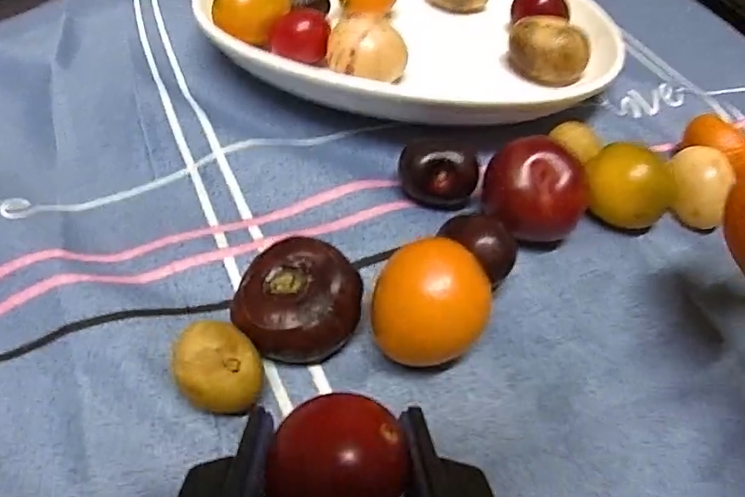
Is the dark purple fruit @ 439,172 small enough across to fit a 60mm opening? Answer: Yes
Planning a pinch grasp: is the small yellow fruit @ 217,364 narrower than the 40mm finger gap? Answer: Yes
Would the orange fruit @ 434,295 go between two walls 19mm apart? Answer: No
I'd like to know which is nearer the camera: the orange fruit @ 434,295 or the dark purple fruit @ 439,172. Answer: The orange fruit
